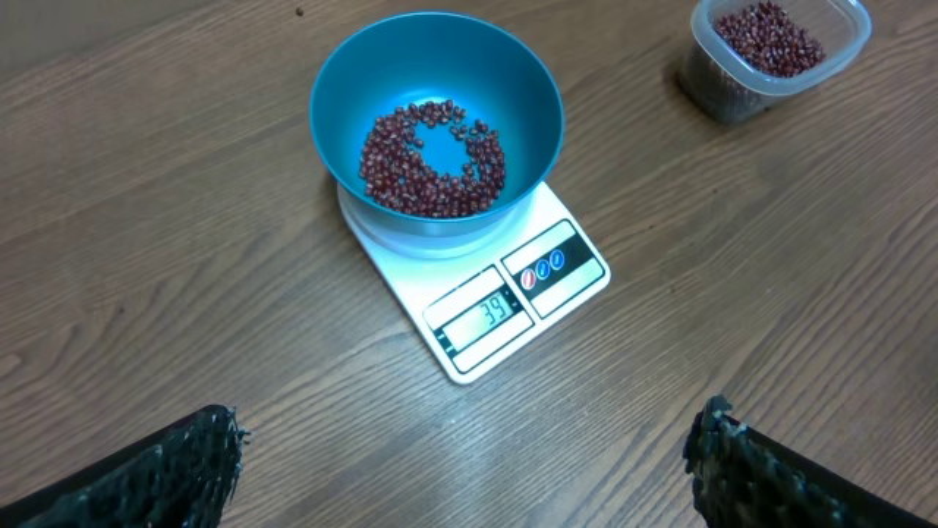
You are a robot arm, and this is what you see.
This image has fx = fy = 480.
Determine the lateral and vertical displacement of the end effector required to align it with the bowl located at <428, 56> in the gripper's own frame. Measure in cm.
Move 3.3 centimeters to the left and 5.6 centimeters up.

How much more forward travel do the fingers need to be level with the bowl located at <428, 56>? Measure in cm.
32.3 centimeters or so.

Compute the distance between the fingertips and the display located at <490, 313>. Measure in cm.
I'd put it at 25.7 centimeters.

